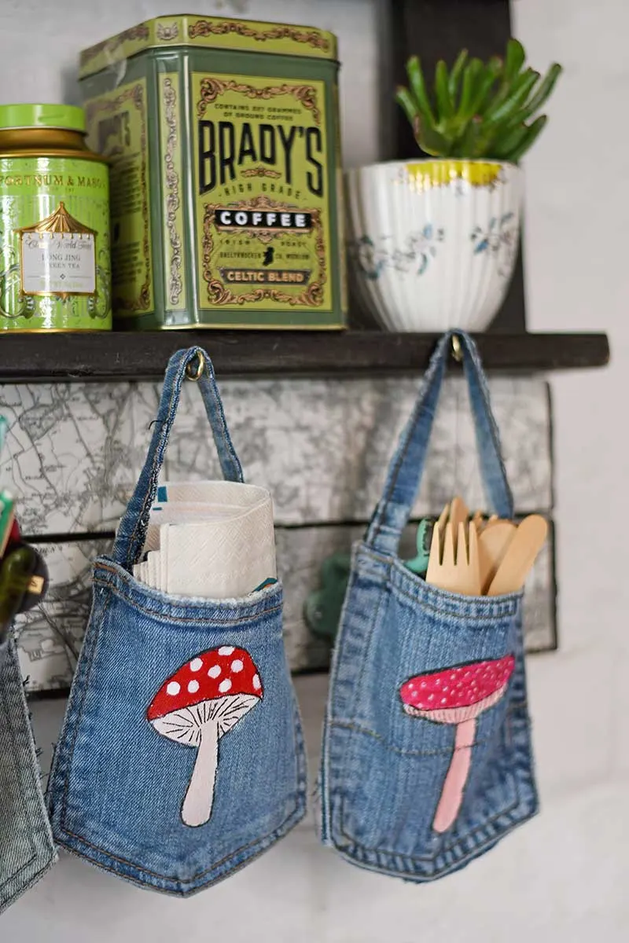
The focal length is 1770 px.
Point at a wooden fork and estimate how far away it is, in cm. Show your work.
Pixel: (455, 561)
Edge pixels: (455, 592), (459, 522)
Size in the image = √((459 − 455)² + (592 − 522)²) = 70 px
Physical size ≈ 3.6 cm
Depth = focal length × physical size / size in the image = 1770 × 3.6 / 70 = 91.0 cm
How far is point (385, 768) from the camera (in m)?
0.93
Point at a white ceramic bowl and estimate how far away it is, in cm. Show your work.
Pixel: (433, 241)
Edge pixels: (377, 317), (493, 162)
Size in the image = √((493 − 377)² + (317 − 162)²) = 194 px
Physical size ≈ 10.3 cm
Depth = focal length × physical size / size in the image = 1770 × 10.3 / 194 = 94.0 cm
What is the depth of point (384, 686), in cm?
92.6
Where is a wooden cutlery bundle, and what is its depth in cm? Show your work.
Pixel: (482, 552)
Edge pixels: (411, 567), (542, 545)
Size in the image = √((542 − 411)² + (567 − 545)²) = 133 px
Physical size ≈ 7.0 cm
Depth = focal length × physical size / size in the image = 1770 × 7.0 / 133 = 93.2 cm
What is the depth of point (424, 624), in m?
0.91
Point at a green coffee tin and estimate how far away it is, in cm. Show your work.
Pixel: (222, 171)
Edge pixels: (190, 16), (250, 324)
Size in the image = √((250 − 190)² + (324 − 16)²) = 314 px
Physical size ≈ 15.8 cm
Depth = focal length × physical size / size in the image = 1770 × 15.8 / 314 = 89.1 cm
